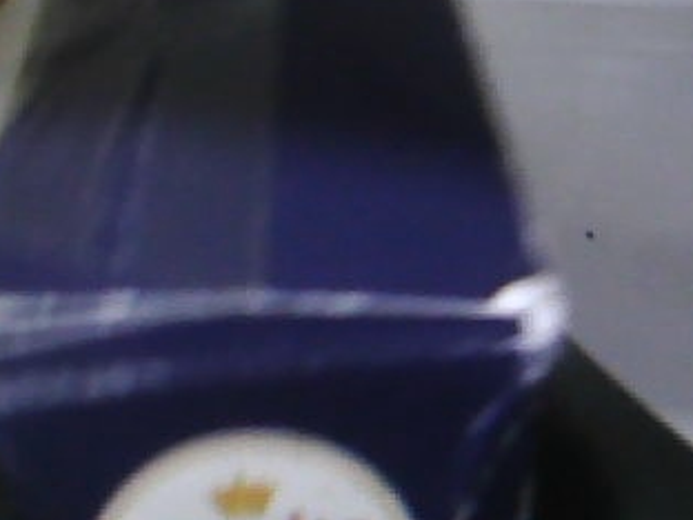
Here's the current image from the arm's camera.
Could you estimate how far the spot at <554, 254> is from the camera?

About 25.9cm.

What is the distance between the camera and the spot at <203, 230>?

About 7.6cm.

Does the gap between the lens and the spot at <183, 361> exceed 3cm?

yep

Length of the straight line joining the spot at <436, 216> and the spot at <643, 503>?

Just about 2.7cm.

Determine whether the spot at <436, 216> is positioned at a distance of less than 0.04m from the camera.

nope

